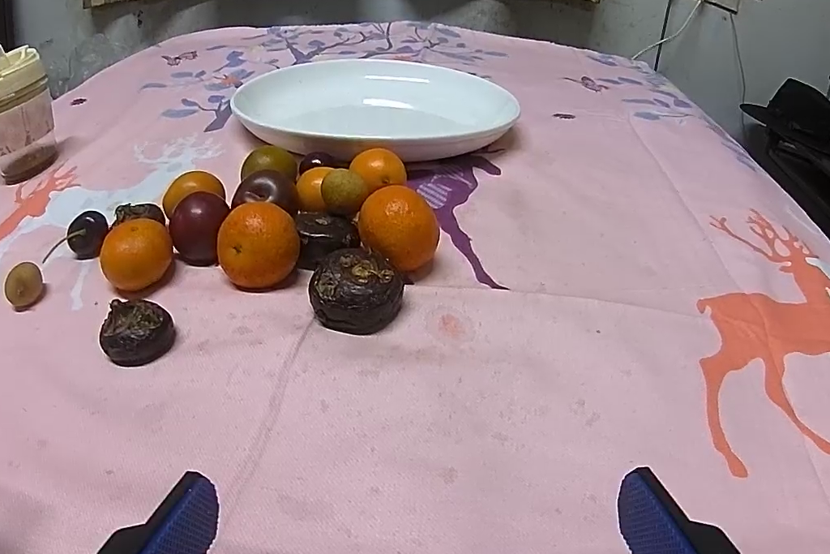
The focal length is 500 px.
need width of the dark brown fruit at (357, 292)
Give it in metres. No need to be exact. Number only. 0.04
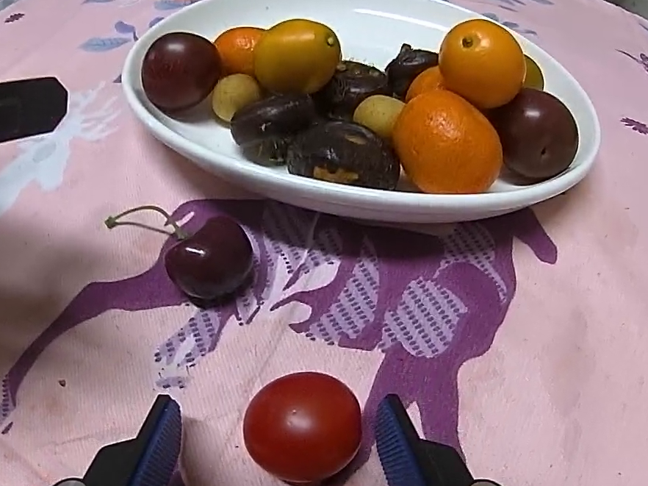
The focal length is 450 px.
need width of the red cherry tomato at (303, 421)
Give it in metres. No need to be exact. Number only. 0.03
